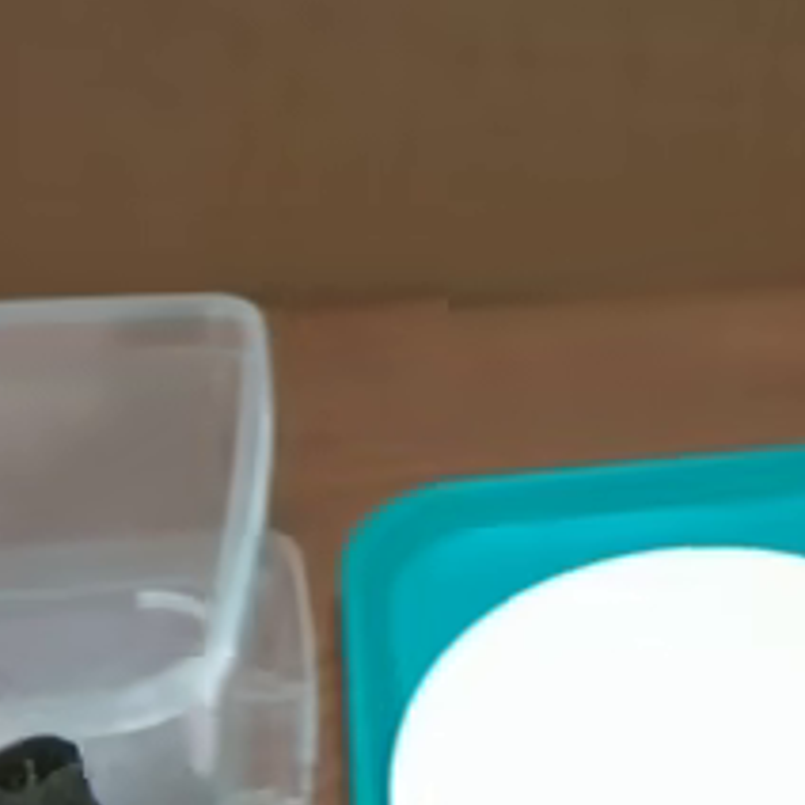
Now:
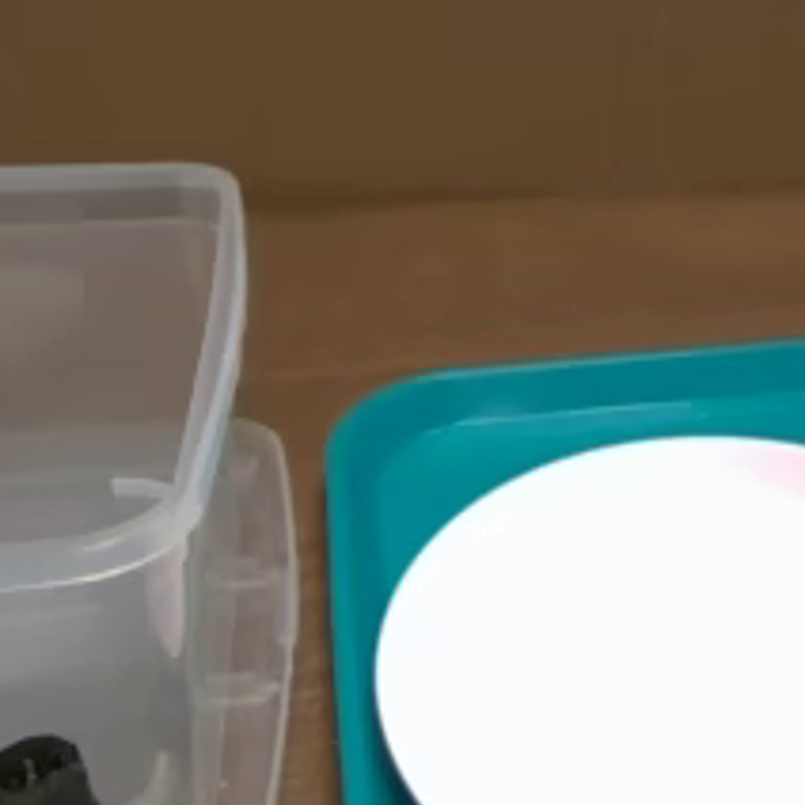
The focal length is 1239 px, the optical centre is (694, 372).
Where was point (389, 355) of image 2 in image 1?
[402, 461]
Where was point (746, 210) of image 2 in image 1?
[747, 310]
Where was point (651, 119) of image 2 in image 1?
[655, 223]
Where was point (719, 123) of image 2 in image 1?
[721, 226]
